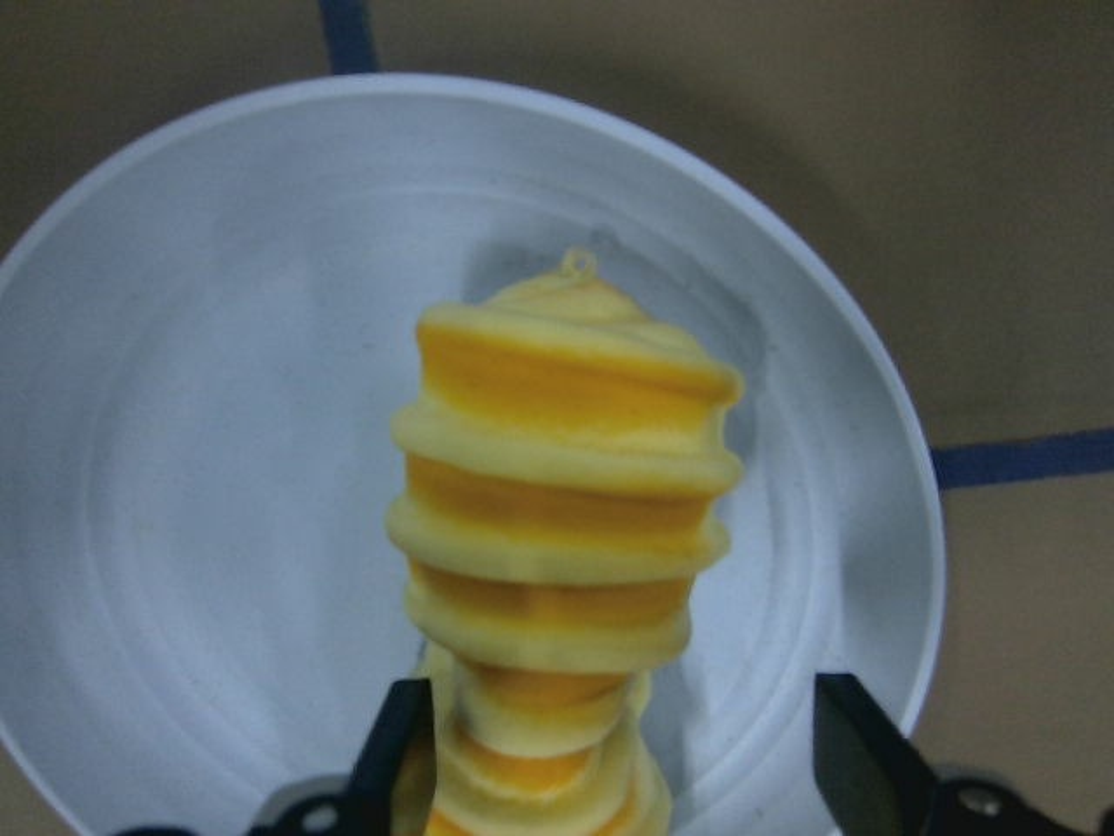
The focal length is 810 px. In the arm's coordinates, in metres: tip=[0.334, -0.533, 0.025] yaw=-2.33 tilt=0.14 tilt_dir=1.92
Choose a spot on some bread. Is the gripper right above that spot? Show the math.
Bread: pixel (557, 505)
Spot straight below the gripper: (620, 709)
Offset right in the image: about -0.009 m
Offset up in the image: about 0.050 m
Image right, in the arm's axes = (cos(yaw), sin(yaw)) = (cos(-2.33), sin(-2.33)) = (-0.688, -0.725)
Image up, in the arm's axes = (-sin(yaw), cos(yaw)) = (0.725, -0.688)
Move = offset right * image right + offset up * image up = -0.009 * (-0.688, -0.725) + 0.050 * (0.725, -0.688) = (0.042, -0.028) m
Goal = tip + move = (0.334, -0.533) + (0.042, -0.028) = (0.376, -0.561) m
Distance to move = sqrt(0.042^2 + (-0.028)^2) = 0.050 m
Lined up (within 0.02 m)? 0.050 >= 0.02, so no
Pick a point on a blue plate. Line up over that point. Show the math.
Blue plate: pixel (209, 434)
Spot straight below the gripper: (620, 709)
Offset right in the image: about -0.090 m
Offset up in the image: about 0.050 m
Image right, in the arm's axes = (cos(yaw), sin(yaw)) = (cos(-2.33), sin(-2.33)) = (-0.688, -0.725)
Image up, in the arm's axes = (-sin(yaw), cos(yaw)) = (0.725, -0.688)
Move = offset right * image right + offset up * image up = -0.090 * (-0.688, -0.725) + 0.050 * (0.725, -0.688) = (0.098, 0.031) m
Goal = tip + move = (0.334, -0.533) + (0.098, 0.031) = (0.432, -0.502) m
Distance to move = sqrt(0.098^2 + 0.031^2) = 0.103 m
Lined up already (within 0.02 m)? 0.103 >= 0.02, so no
